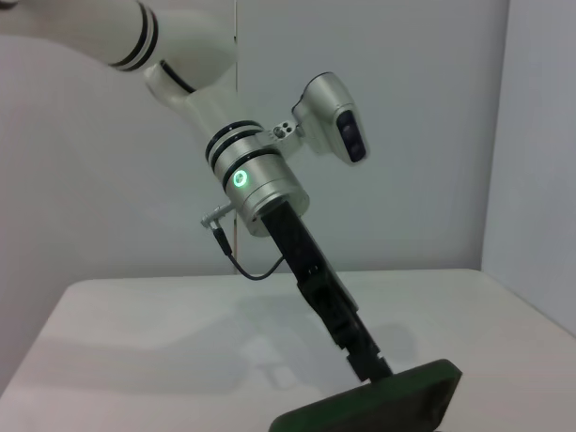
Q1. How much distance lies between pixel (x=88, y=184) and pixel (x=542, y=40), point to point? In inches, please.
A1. 22.5 in

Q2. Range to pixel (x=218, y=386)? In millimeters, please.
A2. 517 mm

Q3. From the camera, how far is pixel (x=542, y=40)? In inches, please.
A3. 26.3 in

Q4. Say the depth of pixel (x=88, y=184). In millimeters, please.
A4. 711 mm

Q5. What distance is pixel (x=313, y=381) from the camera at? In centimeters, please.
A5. 53.2 cm

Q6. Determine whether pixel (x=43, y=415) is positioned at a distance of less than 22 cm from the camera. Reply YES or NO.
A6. NO

